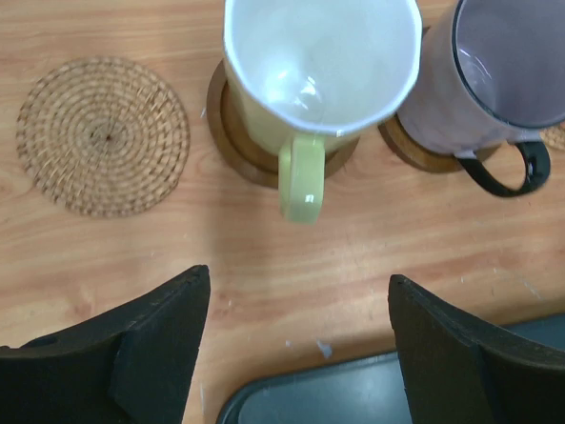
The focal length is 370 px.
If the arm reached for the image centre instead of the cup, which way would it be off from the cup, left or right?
left

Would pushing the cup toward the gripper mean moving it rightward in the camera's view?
no

